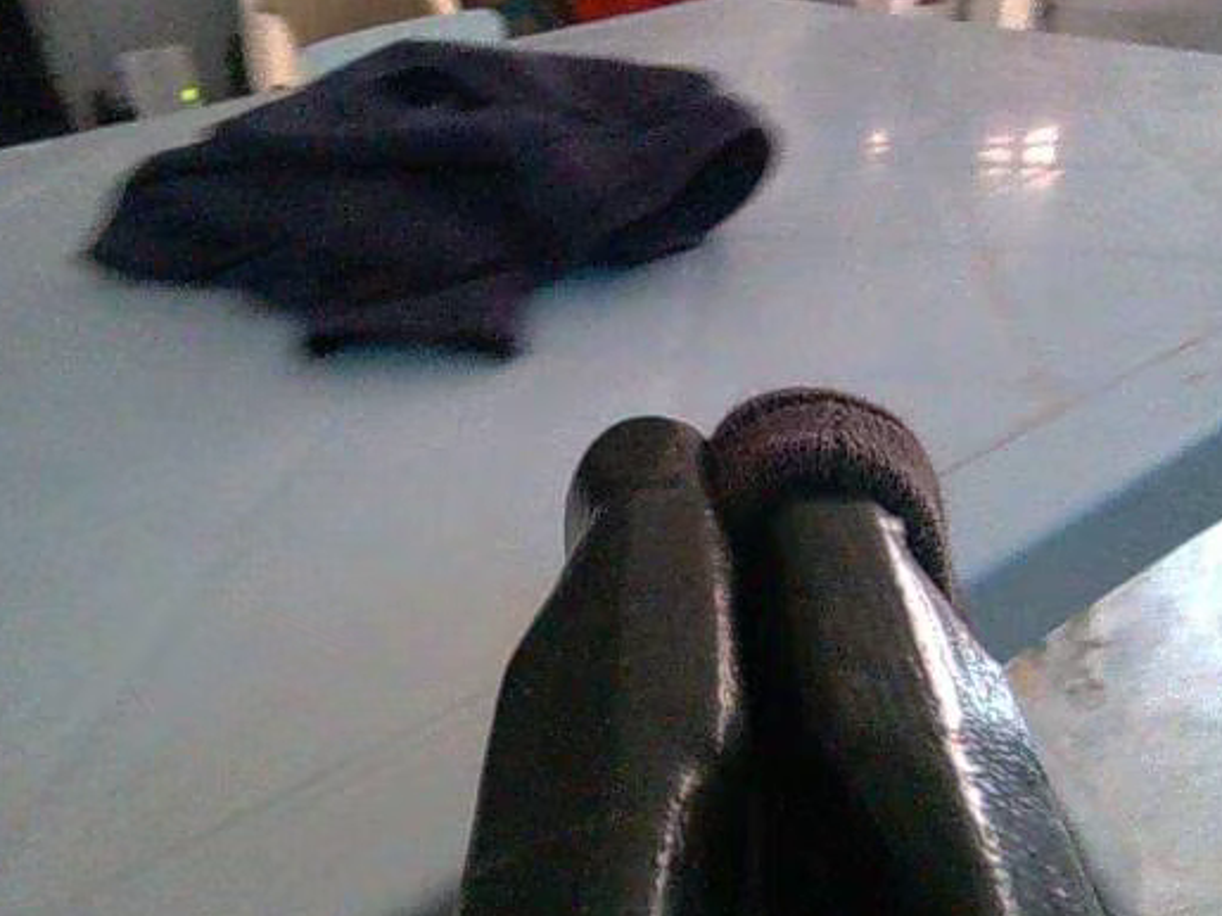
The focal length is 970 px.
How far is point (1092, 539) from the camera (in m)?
0.24
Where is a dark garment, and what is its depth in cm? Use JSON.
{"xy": [397, 200], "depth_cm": 36.0}
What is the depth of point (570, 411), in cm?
28.8
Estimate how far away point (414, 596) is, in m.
0.22
